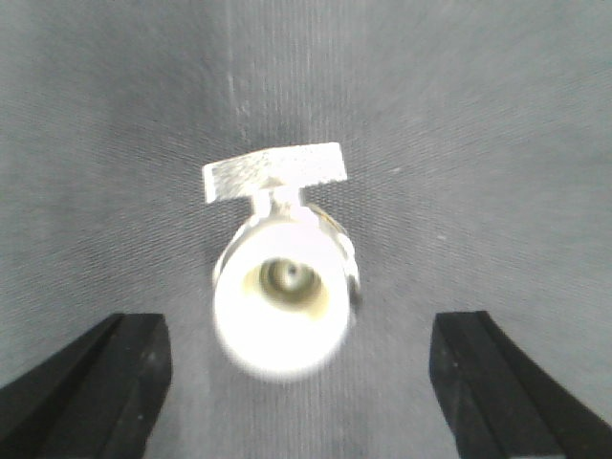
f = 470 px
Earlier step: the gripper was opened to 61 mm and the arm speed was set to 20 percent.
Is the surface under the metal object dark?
Yes, it's dark grey.

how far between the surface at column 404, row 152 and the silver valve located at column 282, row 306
9.7 cm

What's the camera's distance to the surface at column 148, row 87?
20.9 cm

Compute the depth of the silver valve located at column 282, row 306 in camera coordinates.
14.6 cm

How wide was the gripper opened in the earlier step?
The gripper was opened to 61 mm.

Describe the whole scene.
A shiny metal fitting with a round, pale open end and a flat handle-like piece on top lies on a dark cloth-like surface. Two dark, blurry gripper fingers reach in from the bottom corners, one on each side. Soft patches of light fall across the surface.

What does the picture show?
It shows a small metal valve-like fitting on a dark surface, with two black gripper fingertips near the bottom of the view.

